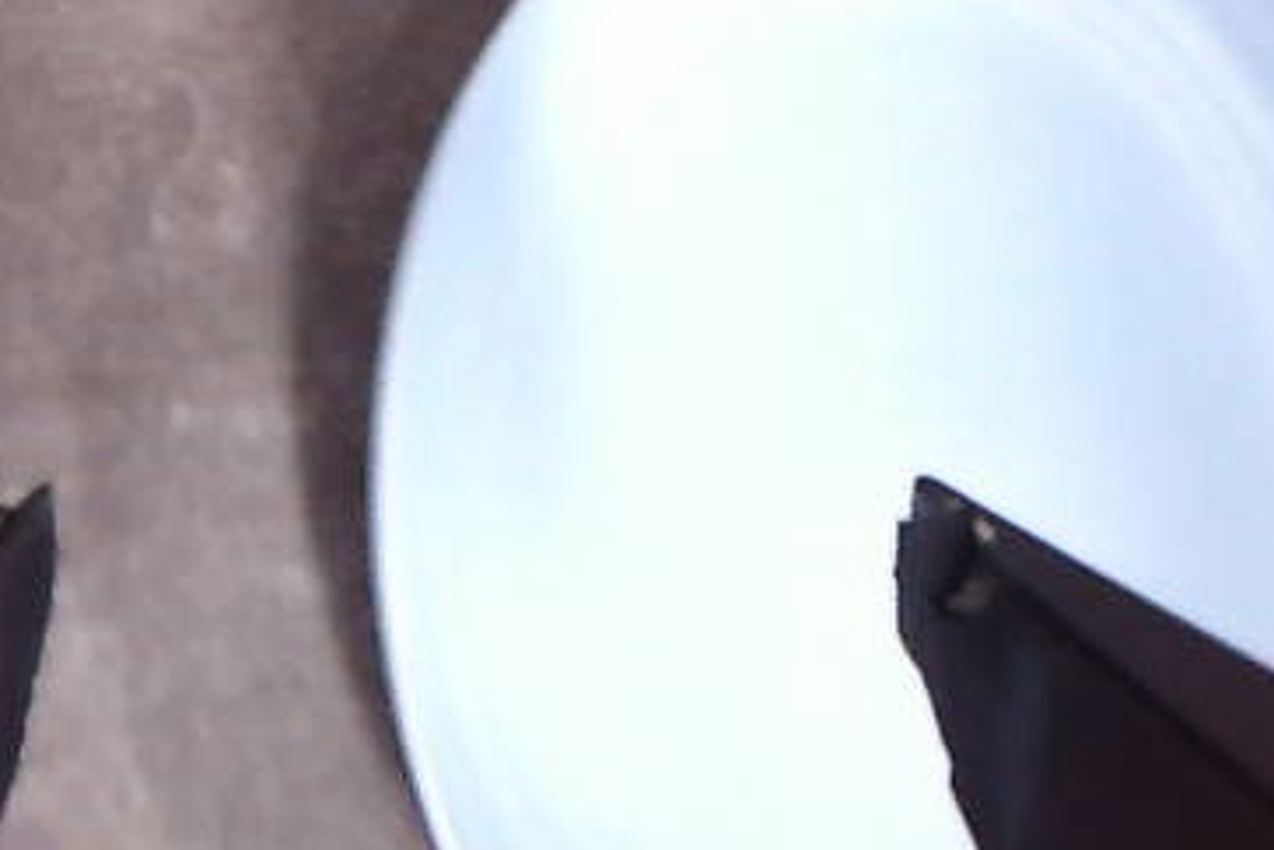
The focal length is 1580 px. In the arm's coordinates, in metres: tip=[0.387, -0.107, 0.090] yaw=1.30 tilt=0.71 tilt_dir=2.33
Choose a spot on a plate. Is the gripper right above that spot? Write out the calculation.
Plate: pixel (922, 425)
Spot straight below the gripper: (238, 561)
Error right in the picture ≈ 0.103 m
Error up in the picture ≈ 0.020 m
Picture right, in the arm's axes = (cos(yaw), sin(yaw)) = (cos(1.30), sin(1.30)) = (0.267, 0.964)
Picture up, in the arm's axes = (-sin(yaw), cos(yaw)) = (-0.964, 0.267)
Move = error right × picture right + error up × picture up = 0.103 × (0.267, 0.964) + 0.020 × (-0.964, 0.267) = (0.008, 0.105) m
Target = tip + move = (0.387, -0.107) + (0.008, 0.105) = (0.395, -0.002) m
Length of the move = √(0.008² + 0.105²) = 0.105 m
Lined up (within 0.02 m)? 0.105 ≥ 0.02, so no
